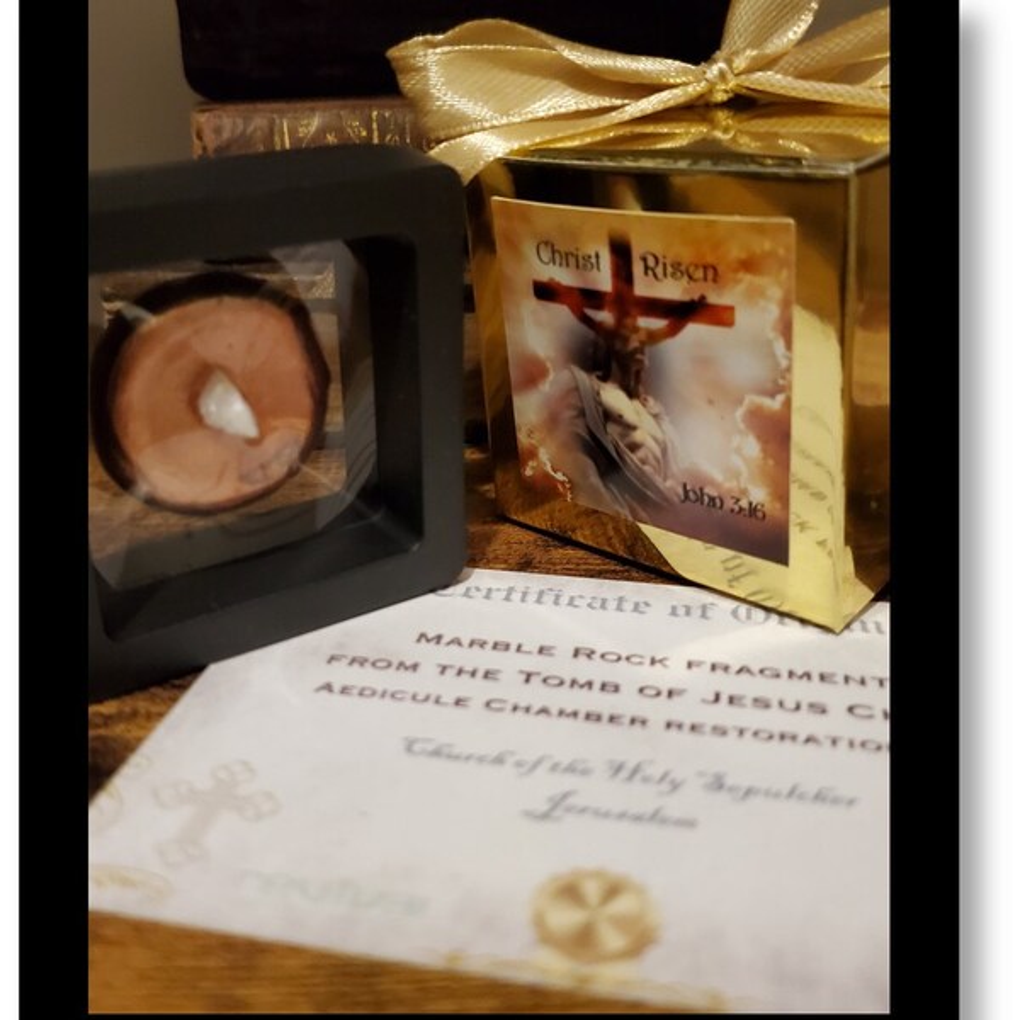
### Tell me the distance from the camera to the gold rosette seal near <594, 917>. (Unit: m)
about 0.224m

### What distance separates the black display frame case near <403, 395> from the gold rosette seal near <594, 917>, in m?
about 0.098m

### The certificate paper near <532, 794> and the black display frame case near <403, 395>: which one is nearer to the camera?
the certificate paper

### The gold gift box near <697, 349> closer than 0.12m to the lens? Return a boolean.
false

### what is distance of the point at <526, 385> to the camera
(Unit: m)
about 0.308m

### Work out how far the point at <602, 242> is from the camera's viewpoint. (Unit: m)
about 0.285m

